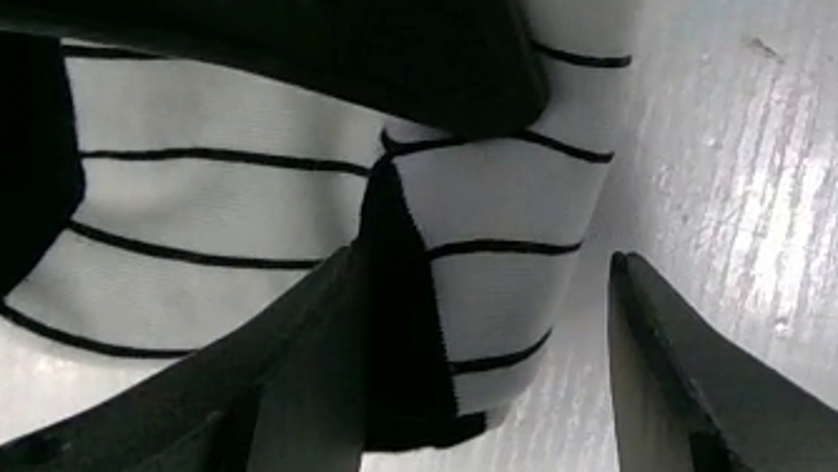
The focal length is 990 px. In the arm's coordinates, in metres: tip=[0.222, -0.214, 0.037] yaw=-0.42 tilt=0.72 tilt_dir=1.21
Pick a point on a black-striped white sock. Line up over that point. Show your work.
Black-striped white sock: pixel (515, 184)
Where the gripper would land: (494, 261)
Error right in the picture ~ 0.003 m
Error up in the picture ~ 0.012 m
Picture right, in the arm's axes = (cos(yaw), sin(yaw)) = (cos(-0.42), sin(-0.42)) = (0.913, -0.408)
Picture up, in the arm's axes = (-sin(yaw), cos(yaw)) = (0.408, 0.913)
Move = error right * picture right + error up * picture up = 0.003 * (0.913, -0.408) + 0.012 * (0.408, 0.913) = (0.008, 0.010) m
New position = tip + move = (0.222, -0.214) + (0.008, 0.010) = (0.230, -0.204) m
Length of the move = sqrt(0.008**2 + 0.010**2) = 0.013 m
Already lined up (within 0.02 m)? 0.013 < 0.02, so yes
